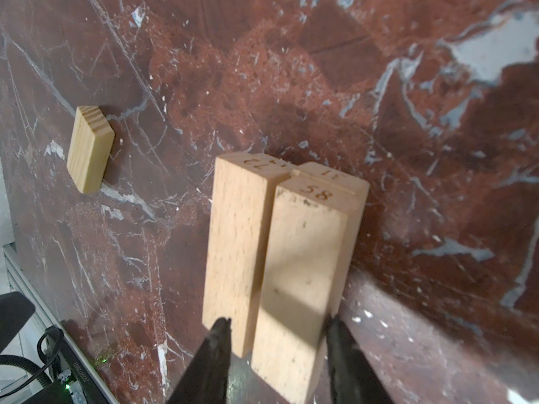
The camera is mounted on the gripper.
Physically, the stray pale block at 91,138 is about 64 mm in length.
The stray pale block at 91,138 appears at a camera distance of 198 mm.
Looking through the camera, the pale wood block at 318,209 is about 85 mm away.
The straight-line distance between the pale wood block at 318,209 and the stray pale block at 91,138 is 182 mm.
